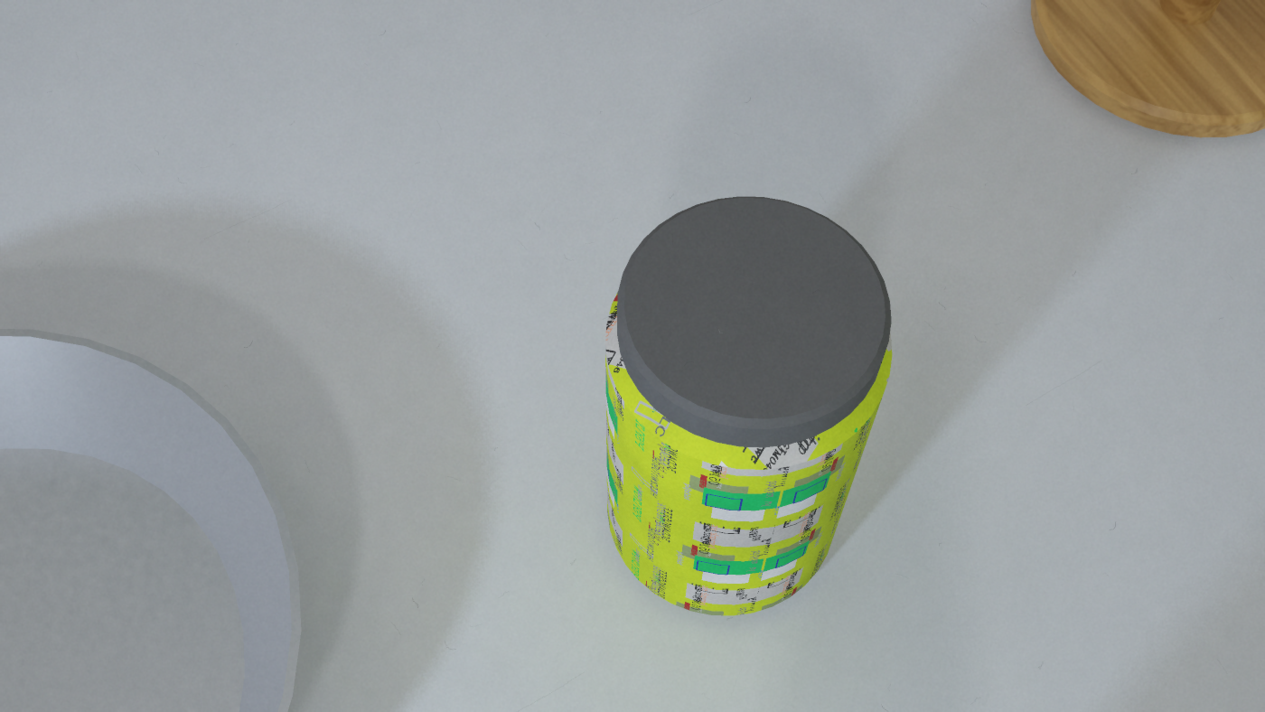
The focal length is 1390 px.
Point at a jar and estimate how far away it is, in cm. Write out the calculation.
Position in the image: (740, 399)
Edges: (606, 406), (878, 406)
Size in pixels = 878 − 606 = 272 px
True size ≈ 7.8 cm
Depth = focal length × true size ÷ size in pixels = 1390 × 7.8 ÷ 272 = 39.9 cm
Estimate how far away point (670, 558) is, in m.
0.45
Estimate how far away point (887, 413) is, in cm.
53.0
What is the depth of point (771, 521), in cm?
41.3
